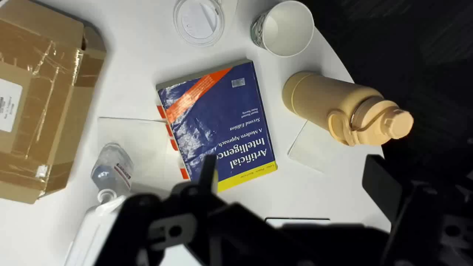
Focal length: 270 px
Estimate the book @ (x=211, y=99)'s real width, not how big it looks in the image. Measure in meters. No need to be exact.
0.18 m
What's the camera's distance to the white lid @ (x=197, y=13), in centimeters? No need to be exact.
49 cm
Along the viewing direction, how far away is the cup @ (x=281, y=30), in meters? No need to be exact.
0.51 m
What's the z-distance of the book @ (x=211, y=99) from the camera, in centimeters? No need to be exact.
50 cm
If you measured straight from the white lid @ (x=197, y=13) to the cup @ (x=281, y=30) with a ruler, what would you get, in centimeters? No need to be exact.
16 cm
